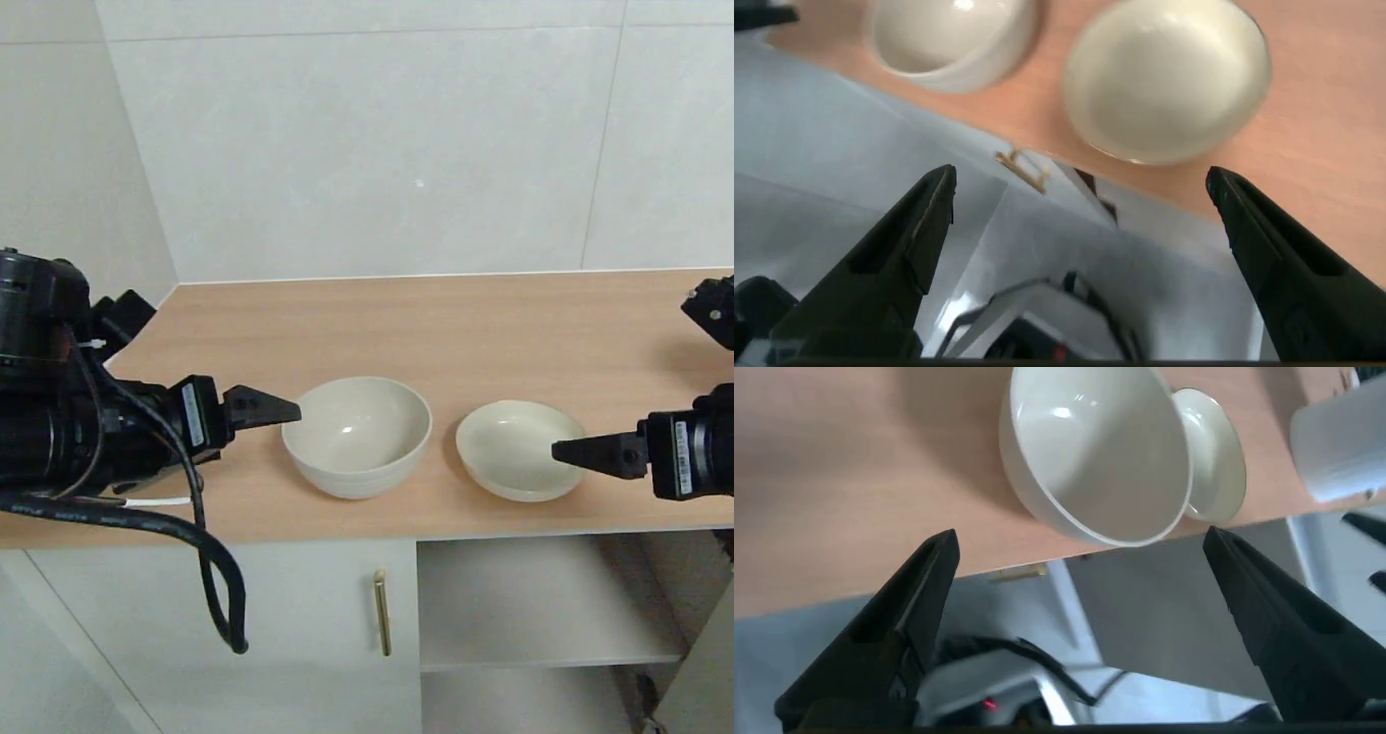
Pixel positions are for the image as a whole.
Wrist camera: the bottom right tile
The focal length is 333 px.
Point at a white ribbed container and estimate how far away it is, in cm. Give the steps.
Position in the image: (1340, 443)
Opposite edges: (1338, 395), (1338, 499)
Size in the image = 499 - 395 = 104 px
True size: about 14.8 cm
Distance from the camera = focal length * true size / size in the image = 333 * 14.8 / 104 = 47.4 cm
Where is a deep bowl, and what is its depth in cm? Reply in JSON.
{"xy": [1096, 454], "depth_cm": 26.9}
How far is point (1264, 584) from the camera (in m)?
0.096
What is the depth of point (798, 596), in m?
0.156
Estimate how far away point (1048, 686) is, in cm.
83.6
